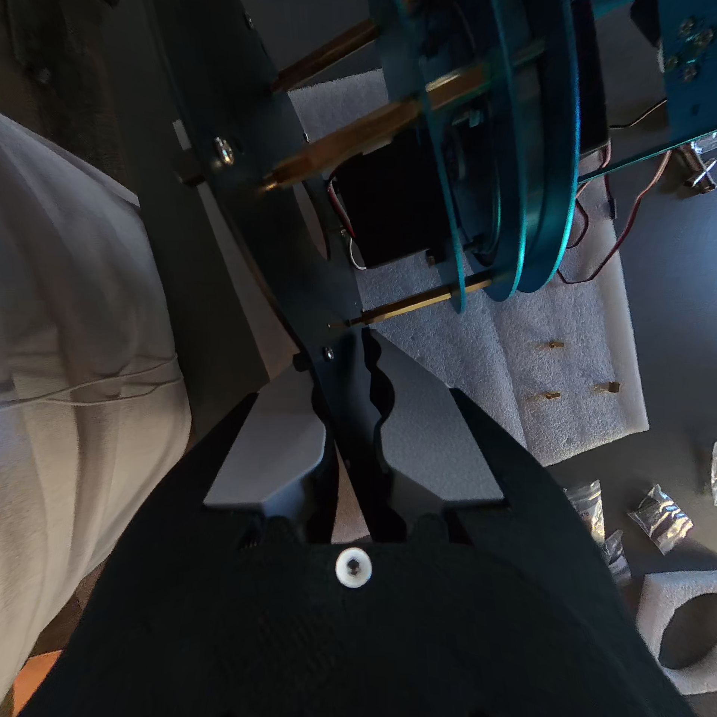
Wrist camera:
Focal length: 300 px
Question: Distance of the black servo at 388,201 from the lens, in centimetres?
Answer: 10.6

Question: Distance of the white foam sheet at 465,368 from the lens, in centimetres?
Answer: 22.9

Question: Distance of pixel 138,83 from the lens, in centimetres?
Answer: 18.5

